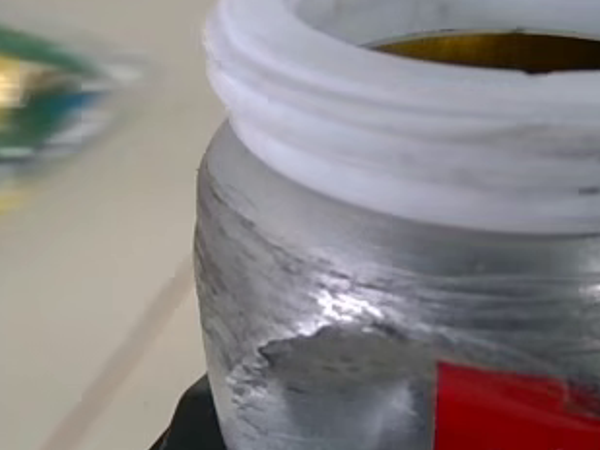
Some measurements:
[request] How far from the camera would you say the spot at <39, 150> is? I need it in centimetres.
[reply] Estimated at 40 centimetres.
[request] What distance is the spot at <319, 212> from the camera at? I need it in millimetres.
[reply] That's 54 millimetres.
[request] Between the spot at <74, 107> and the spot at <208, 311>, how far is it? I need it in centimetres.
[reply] About 39 centimetres apart.
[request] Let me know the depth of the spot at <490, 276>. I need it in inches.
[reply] About 2 inches from the camera.
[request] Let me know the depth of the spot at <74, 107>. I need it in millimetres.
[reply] It's 427 millimetres away.
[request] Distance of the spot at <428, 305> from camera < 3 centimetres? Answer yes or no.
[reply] no
